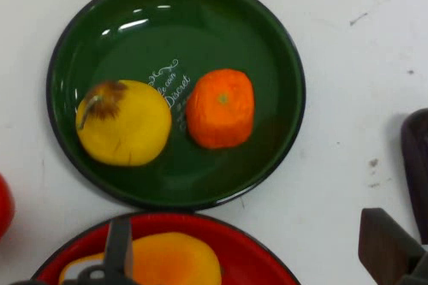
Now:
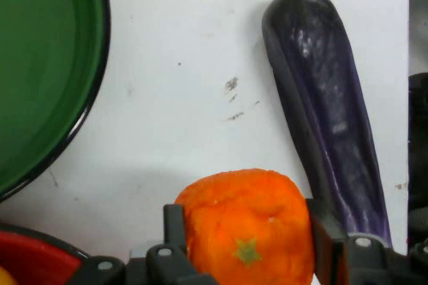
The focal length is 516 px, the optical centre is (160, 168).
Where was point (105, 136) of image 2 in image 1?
[281, 180]
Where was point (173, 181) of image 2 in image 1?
[324, 220]
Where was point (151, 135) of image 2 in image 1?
[312, 186]
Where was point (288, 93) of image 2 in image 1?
[416, 176]
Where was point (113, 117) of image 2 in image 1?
[288, 169]
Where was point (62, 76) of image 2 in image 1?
[260, 135]
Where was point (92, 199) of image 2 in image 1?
[265, 221]
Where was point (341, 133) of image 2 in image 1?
out of view
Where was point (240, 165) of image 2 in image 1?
hidden
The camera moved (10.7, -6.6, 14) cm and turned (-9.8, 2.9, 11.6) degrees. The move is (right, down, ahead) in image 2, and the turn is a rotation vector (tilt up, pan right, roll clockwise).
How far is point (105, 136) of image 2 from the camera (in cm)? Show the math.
Same point in image 1: (281, 180)
Lens distortion: small
Without the rotation = (281, 180) rotated by (9.8, -2.9, -11.6) degrees = (246, 70)
Disparity in x = 246 - 105 = 141 px
Pixels from centre = 246 - 160 = 86 px
Depth = (focal length * move right - pixels from centre * move ahead) / disparity = (516 * 10.7 - 86 * 14) / 141 = (5521.2 - 1204) / 141 = 4317.2 / 141 = 30.6 cm
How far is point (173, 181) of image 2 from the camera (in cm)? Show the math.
Same point in image 1: (324, 220)
Lens distortion: small
Without the rotation = (324, 220) rotated by (9.8, -2.9, -11.6) degrees = (294, 101)
Disparity in x = 294 - 173 = 121 px
Pixels from centre = 294 - 160 = 134 px
Depth = (focal length * move right - pixels from centre * move ahead) / disparity = (516 * 10.7 - 134 * 14) / 121 = (5521.2 - 1876) / 121 = 3645.2 / 121 = 30.1 cm
